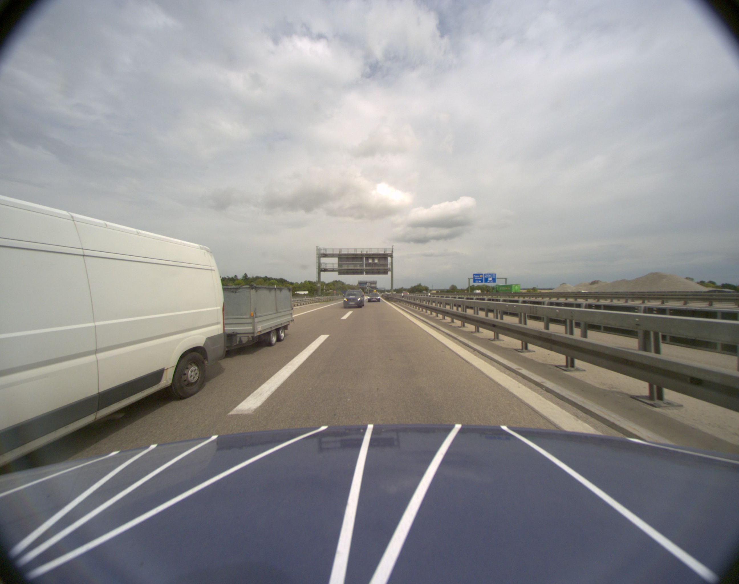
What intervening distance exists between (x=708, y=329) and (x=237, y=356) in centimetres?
941

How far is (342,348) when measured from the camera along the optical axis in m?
7.70

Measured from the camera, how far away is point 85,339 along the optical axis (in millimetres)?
2549

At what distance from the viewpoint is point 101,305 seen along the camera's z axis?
8.92ft

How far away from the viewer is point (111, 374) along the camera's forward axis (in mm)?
2751

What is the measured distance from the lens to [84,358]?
2507mm

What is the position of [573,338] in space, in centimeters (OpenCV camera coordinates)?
(673, 145, 863)

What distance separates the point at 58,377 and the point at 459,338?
27.3ft

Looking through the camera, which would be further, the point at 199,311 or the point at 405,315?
the point at 405,315

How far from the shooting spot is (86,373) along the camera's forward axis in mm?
2528

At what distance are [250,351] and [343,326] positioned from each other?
5157 mm

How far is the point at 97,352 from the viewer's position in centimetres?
263

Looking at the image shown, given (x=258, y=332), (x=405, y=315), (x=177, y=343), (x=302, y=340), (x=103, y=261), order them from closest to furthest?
1. (x=103, y=261)
2. (x=177, y=343)
3. (x=258, y=332)
4. (x=302, y=340)
5. (x=405, y=315)

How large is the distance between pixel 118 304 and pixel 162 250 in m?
1.09

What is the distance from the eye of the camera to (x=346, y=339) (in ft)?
29.8

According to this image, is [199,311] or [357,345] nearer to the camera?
[199,311]

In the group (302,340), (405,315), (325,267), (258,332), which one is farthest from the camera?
(325,267)

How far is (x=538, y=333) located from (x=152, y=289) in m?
11.4

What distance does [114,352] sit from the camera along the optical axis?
280cm

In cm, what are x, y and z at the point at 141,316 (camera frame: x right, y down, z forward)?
(-279, 27, 315)

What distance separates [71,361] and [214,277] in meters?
2.54

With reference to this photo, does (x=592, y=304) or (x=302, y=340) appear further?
(x=592, y=304)

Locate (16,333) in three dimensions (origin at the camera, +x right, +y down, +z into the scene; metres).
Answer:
(-2.81, 0.31, 2.06)
